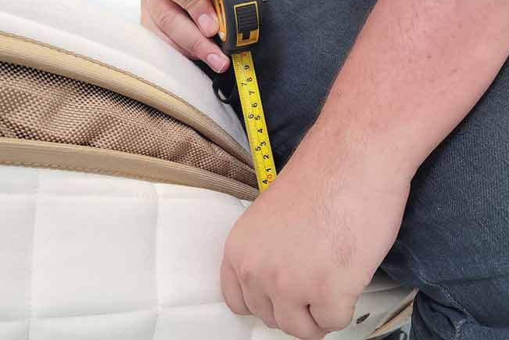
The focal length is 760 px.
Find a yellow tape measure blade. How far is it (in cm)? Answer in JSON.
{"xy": [254, 118], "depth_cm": 60.6}
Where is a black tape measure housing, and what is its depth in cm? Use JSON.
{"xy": [237, 2], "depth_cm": 55.8}
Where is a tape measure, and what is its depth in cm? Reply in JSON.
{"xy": [238, 44], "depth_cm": 58.1}
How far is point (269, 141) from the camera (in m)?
0.61
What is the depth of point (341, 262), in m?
0.49
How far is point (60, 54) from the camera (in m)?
0.49
